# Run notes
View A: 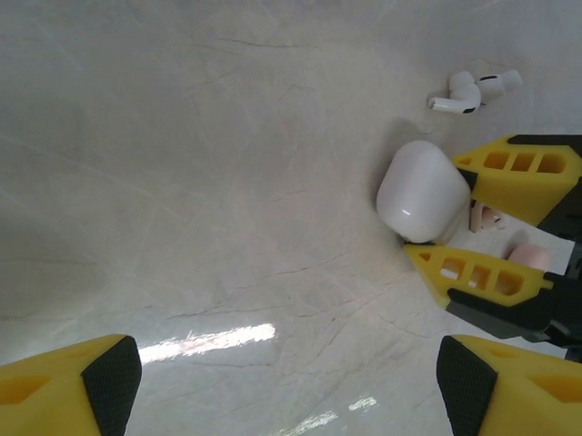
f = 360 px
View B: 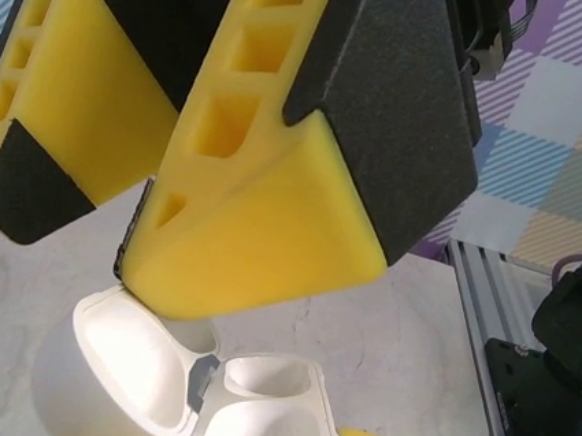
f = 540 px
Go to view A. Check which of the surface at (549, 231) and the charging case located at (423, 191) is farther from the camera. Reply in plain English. Of the pair the surface at (549, 231) and the charging case located at (423, 191), the one farther out is the surface at (549, 231).
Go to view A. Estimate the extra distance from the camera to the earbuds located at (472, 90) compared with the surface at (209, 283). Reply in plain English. The depth gap between the surface at (209, 283) and the farther earbuds located at (472, 90) is 2.2 inches.
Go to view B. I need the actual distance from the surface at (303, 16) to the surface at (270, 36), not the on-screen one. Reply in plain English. The distance from the surface at (303, 16) to the surface at (270, 36) is 0.3 inches.
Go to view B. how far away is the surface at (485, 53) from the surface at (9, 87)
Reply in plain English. The distance from the surface at (9, 87) to the surface at (485, 53) is 4.2 inches.
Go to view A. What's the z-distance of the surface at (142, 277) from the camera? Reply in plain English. Looking through the camera, the surface at (142, 277) is about 4.6 inches away.
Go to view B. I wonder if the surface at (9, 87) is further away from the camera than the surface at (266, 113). Yes.
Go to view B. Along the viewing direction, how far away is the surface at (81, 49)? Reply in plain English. The surface at (81, 49) appears at a camera distance of 4.9 inches.
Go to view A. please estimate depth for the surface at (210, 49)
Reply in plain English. The surface at (210, 49) has a depth from the camera of 4.6 inches.
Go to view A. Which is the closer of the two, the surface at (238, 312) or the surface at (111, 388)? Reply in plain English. From the camera's viewpoint, the closer of the surface at (238, 312) and the surface at (111, 388) is the surface at (111, 388).
